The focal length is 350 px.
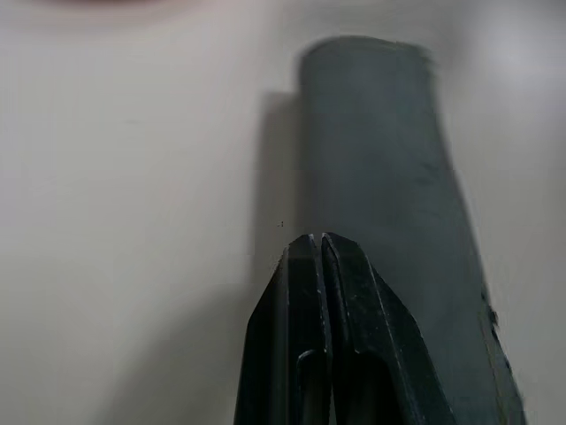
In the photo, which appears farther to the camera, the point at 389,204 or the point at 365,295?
the point at 389,204

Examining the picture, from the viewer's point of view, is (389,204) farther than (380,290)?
Yes

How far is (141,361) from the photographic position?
108 millimetres

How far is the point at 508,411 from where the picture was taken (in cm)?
8.9

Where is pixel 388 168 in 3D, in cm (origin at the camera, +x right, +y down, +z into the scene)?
(3.5, -1.5, 11.7)

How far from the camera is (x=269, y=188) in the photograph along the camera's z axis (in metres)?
0.144

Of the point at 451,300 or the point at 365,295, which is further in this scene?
the point at 451,300

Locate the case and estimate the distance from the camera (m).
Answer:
(380, 169), 0.115 m

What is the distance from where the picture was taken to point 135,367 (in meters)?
0.107

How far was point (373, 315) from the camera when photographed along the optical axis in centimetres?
6.4

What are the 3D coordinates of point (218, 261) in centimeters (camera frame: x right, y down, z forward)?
(-2.4, 1.7, 12.8)

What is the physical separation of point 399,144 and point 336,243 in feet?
0.200

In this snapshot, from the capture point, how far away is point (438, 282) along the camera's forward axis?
0.101 metres

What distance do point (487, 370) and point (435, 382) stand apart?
0.046 meters

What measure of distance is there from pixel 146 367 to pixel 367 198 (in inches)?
3.41

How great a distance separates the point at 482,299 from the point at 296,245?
0.065 meters

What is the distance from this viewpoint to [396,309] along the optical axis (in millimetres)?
68

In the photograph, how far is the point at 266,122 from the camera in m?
0.158
